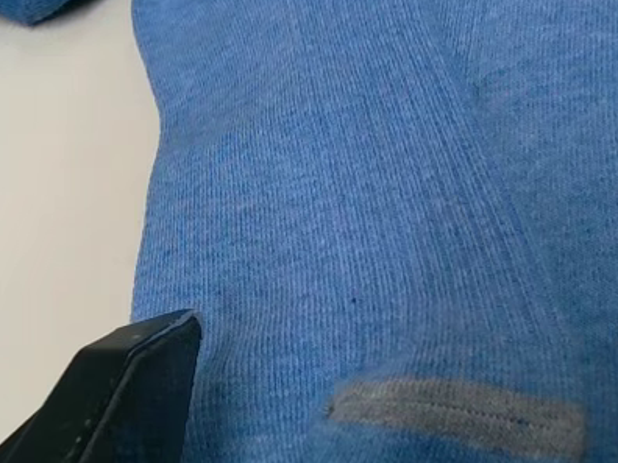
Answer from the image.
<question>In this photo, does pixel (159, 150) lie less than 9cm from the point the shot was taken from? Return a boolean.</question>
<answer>False</answer>
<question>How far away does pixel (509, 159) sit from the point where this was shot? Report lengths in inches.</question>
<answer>4.5in.</answer>
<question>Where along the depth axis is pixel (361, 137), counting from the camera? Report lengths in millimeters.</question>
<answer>125mm.</answer>
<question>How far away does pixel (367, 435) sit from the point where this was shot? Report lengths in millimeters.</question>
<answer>88mm.</answer>
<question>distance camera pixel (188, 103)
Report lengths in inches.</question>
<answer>6.2in.</answer>
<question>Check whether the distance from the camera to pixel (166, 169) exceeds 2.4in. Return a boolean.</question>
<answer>True</answer>
